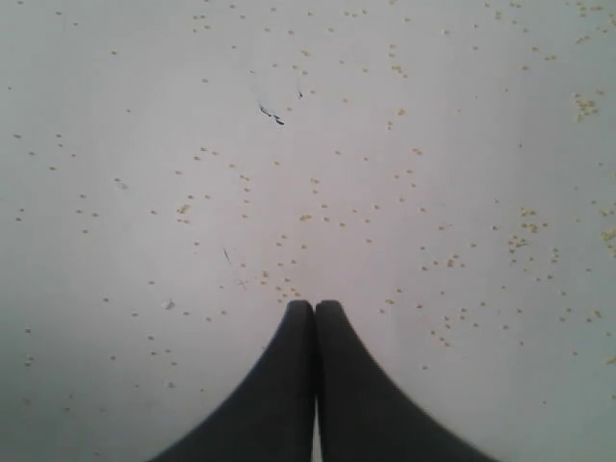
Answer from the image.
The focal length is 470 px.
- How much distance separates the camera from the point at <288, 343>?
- 3.7 in
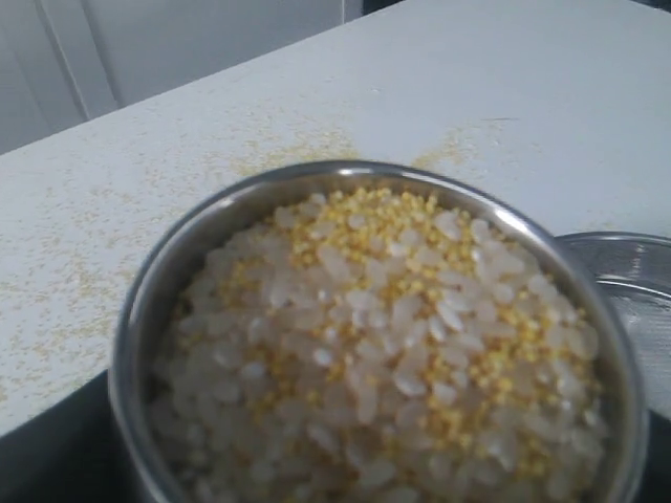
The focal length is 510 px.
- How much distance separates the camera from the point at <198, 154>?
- 18.4 in
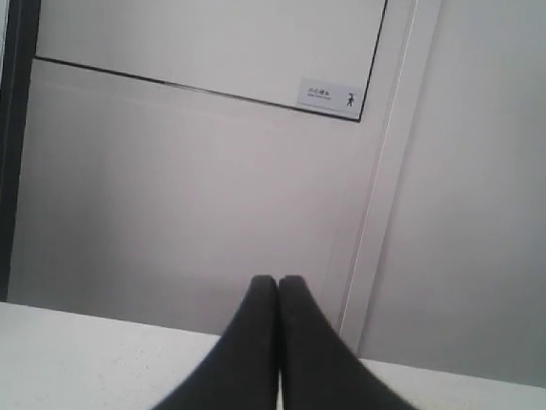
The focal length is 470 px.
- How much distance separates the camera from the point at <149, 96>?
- 41.1 in
